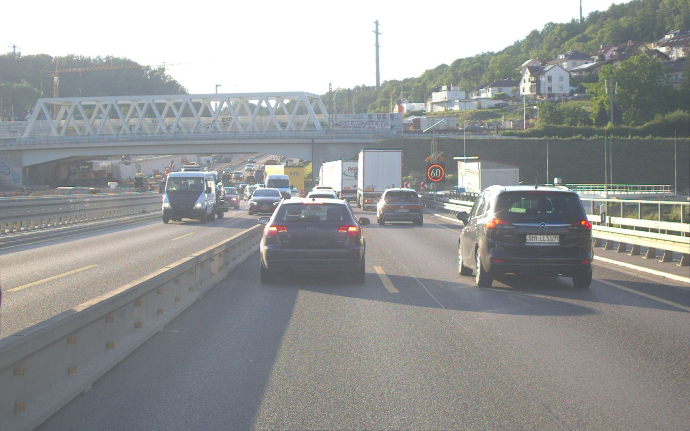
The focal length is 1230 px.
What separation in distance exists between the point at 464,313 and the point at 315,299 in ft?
8.61

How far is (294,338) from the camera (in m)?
12.8

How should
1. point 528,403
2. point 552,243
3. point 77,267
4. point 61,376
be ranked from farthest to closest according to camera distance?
point 77,267, point 552,243, point 528,403, point 61,376

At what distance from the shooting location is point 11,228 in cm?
1156

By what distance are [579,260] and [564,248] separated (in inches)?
11.8

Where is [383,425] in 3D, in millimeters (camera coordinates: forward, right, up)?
(8141, 271, -1407)

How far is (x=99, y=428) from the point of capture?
7912 mm

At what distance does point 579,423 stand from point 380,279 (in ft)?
42.8

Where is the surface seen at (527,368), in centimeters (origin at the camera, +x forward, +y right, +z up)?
(1065, 160, -135)

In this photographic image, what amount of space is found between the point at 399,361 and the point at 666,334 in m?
3.74

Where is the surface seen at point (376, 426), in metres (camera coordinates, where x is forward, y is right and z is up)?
(8.02, 0.22, -1.39)

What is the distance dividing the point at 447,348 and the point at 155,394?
3.77m

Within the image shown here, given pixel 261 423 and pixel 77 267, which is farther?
pixel 77 267

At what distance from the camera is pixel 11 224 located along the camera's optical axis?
1150 cm

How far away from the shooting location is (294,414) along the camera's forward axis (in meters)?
8.47

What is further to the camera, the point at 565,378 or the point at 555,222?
the point at 555,222

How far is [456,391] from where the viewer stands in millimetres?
9373

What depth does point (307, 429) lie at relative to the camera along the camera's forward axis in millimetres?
7891

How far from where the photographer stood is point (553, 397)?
917cm

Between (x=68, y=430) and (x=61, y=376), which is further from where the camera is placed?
(x=61, y=376)

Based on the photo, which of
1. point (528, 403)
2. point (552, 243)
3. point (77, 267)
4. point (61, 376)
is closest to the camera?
point (61, 376)

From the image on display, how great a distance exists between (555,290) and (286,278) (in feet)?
13.9

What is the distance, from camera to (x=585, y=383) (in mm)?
9861
